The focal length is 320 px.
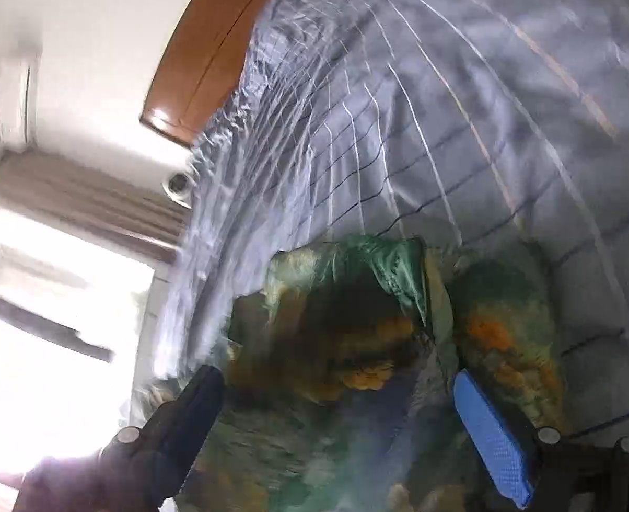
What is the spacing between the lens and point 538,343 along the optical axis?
0.12 m

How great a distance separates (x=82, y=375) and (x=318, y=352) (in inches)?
126.28

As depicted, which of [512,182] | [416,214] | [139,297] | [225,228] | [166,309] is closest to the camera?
[512,182]

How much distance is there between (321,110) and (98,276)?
2886mm

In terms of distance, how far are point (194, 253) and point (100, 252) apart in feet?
6.21

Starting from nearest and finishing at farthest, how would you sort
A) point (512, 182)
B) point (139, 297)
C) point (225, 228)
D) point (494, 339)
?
1. point (494, 339)
2. point (512, 182)
3. point (225, 228)
4. point (139, 297)

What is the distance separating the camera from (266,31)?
3.519 ft

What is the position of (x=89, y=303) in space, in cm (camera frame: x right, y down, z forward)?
(-217.4, 41.0, 252.9)

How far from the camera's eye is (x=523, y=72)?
0.614ft

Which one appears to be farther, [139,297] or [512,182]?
[139,297]

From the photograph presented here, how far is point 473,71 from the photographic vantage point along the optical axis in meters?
0.24

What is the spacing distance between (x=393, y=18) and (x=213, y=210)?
0.73 metres

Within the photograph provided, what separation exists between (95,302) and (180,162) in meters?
1.61

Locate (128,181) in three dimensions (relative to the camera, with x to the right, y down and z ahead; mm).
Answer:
(-1578, -647, 2364)

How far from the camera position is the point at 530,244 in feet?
0.51

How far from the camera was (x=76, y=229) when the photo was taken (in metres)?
2.02

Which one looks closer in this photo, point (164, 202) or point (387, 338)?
point (387, 338)

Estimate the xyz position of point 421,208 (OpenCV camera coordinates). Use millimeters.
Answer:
(85, -39, 246)

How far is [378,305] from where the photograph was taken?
0.641ft

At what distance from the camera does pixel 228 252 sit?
0.63 m

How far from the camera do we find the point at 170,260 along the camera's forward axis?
8.156 ft

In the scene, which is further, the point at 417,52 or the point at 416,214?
the point at 417,52

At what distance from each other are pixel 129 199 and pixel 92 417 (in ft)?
6.49
